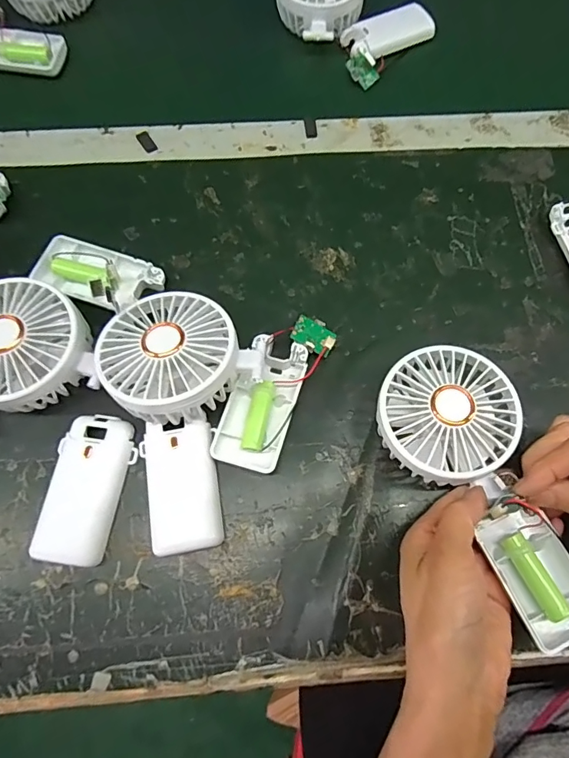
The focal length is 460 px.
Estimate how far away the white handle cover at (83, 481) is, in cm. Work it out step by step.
Edges: (108, 415), (64, 565)
Actual span ~ 10.1 cm
Apparent span = sqrt((108 - 64)**2 + (565 - 415)**2) = 156 px
Depth = focal length * actual span / apparent span = 460 * 10.1 / 156 = 29.8 cm
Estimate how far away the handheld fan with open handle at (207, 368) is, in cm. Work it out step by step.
Edges: (101, 331), (291, 420)
Actual span ~ 14.1 cm
Apparent span = sqrt((291 - 101)**2 + (420 - 331)**2) = 210 px
Depth = focal length * actual span / apparent span = 460 * 14.1 / 210 = 30.9 cm
